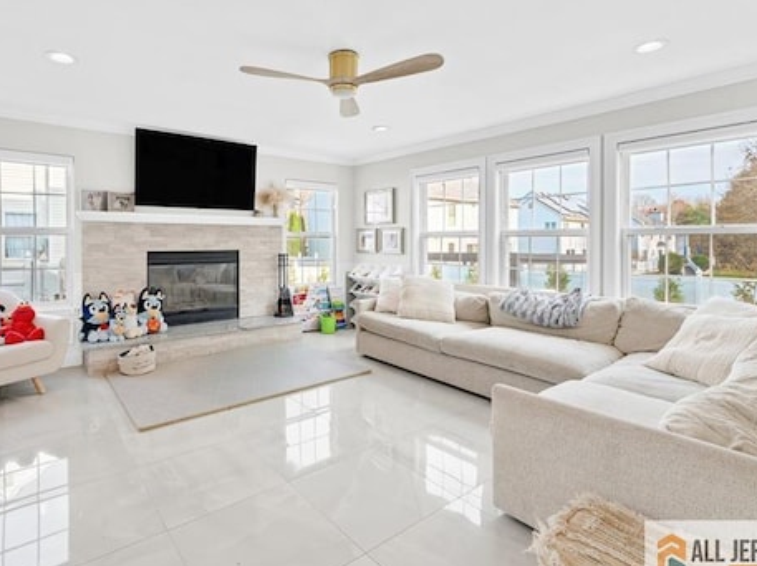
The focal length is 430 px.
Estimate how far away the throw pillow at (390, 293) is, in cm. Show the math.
Edges: (392, 277), (385, 312)
Real span ≈ 38.6 cm
Apparent span = √((392 - 385)² + (312 - 277)²) = 36 px
Depth = focal length · real span / apparent span = 430 · 38.6 / 36 = 461.1 cm
